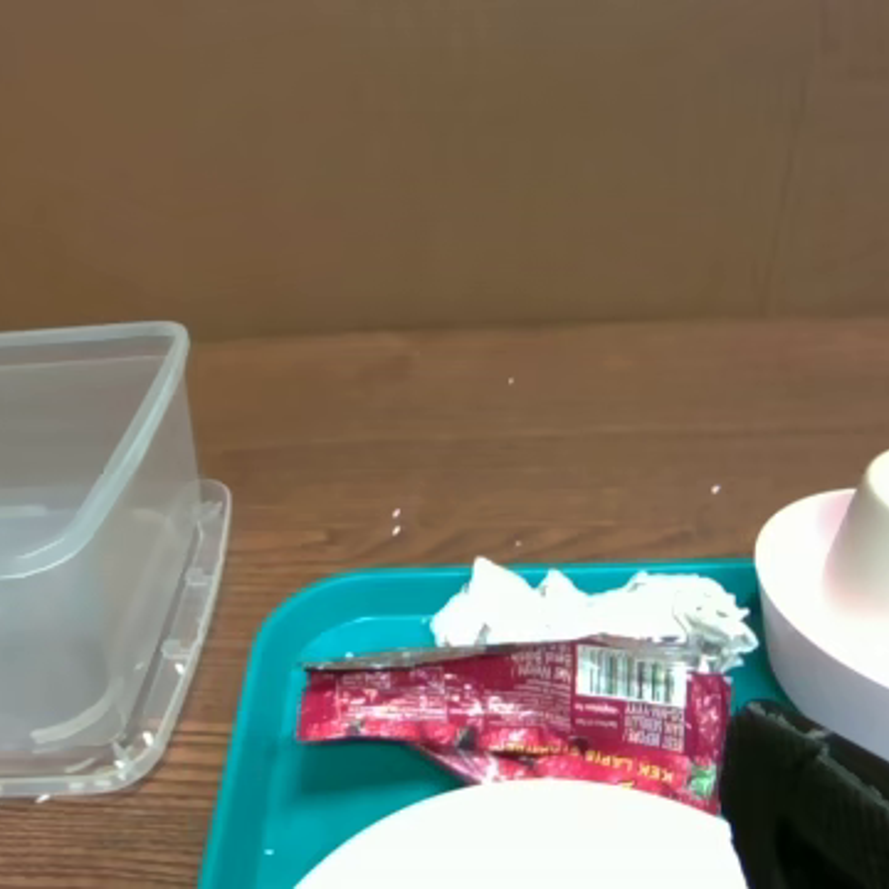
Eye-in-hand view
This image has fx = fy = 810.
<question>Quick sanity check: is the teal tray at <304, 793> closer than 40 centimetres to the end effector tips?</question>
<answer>yes</answer>
